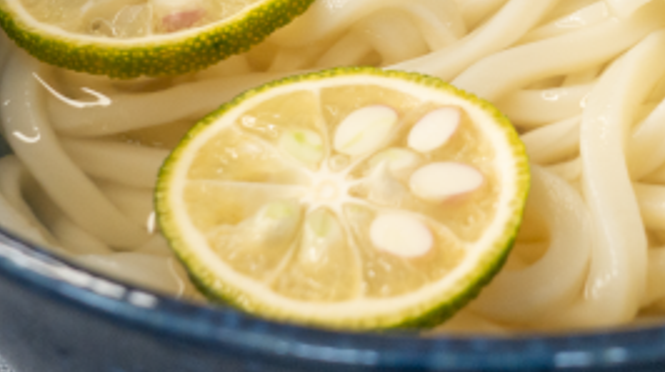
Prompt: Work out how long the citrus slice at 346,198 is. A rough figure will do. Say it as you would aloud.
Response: forty millimetres

